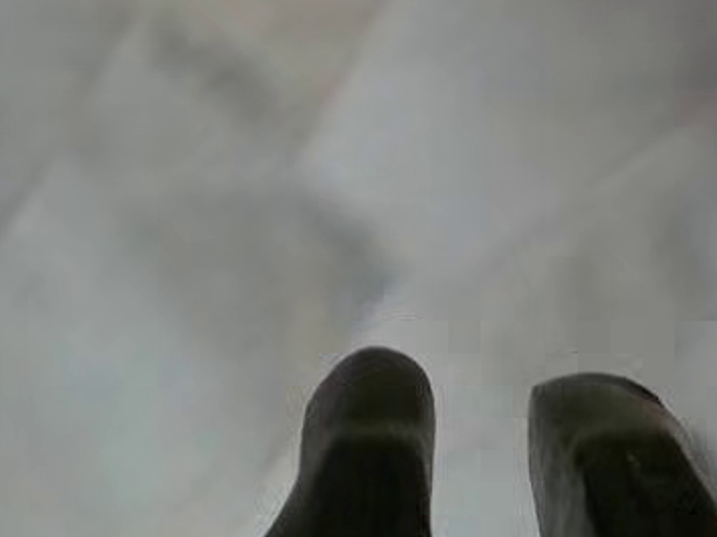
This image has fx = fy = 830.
| the surface at <1, 336> compared to the surface at <439, 289>, nearer | The surface at <439, 289>. |
| closer one (the surface at <390, 267>, the surface at <43, 481>) | The surface at <390, 267>. |
| the surface at <667, 439> depth | 2.8 in. |
| the surface at <49, 247> depth value | 32.2 in. |
| the surface at <235, 17> camera depth | 30.9 in. |
